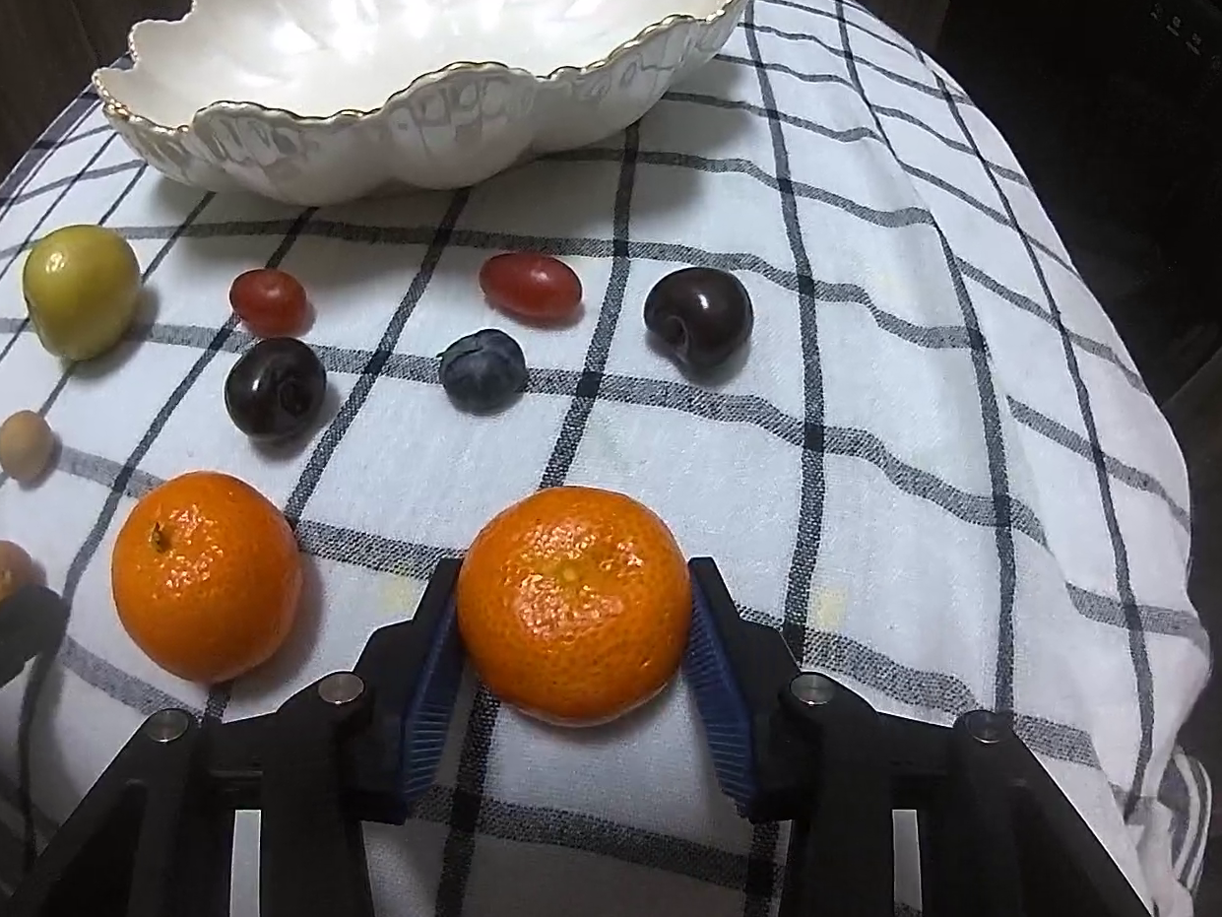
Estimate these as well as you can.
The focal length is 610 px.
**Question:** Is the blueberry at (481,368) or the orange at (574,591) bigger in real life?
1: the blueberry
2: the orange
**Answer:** 2: the orange

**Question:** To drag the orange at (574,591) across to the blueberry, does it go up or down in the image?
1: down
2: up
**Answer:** 2: up

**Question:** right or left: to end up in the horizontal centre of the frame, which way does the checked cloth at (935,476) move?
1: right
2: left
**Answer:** 2: left

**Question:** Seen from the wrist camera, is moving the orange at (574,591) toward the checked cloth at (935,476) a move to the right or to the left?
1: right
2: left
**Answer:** 1: right

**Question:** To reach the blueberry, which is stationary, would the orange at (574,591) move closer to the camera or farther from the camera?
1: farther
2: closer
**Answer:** 1: farther

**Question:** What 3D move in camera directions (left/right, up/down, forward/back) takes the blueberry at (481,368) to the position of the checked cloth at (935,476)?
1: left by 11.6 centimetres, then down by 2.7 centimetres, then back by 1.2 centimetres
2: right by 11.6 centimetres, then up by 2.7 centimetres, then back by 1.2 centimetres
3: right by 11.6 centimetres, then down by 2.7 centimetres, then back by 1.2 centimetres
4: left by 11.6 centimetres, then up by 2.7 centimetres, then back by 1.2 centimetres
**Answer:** 3: right by 11.6 centimetres, then down by 2.7 centimetres, then back by 1.2 centimetres

